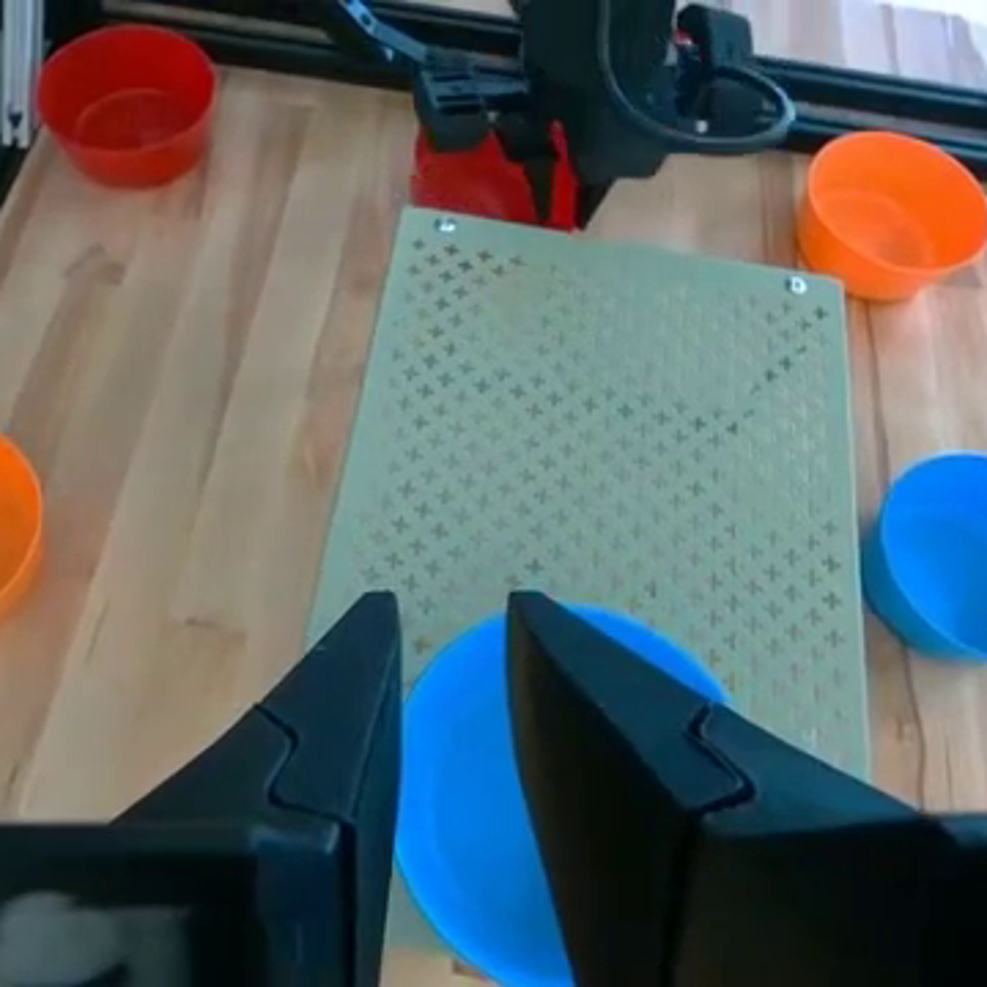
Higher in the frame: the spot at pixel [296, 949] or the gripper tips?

The gripper tips.

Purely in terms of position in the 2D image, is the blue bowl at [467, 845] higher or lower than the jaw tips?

Lower.

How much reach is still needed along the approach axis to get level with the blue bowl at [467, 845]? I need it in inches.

4.7 in.

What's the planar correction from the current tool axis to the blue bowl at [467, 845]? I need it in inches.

Right 0.5 in / down 5.5 in.

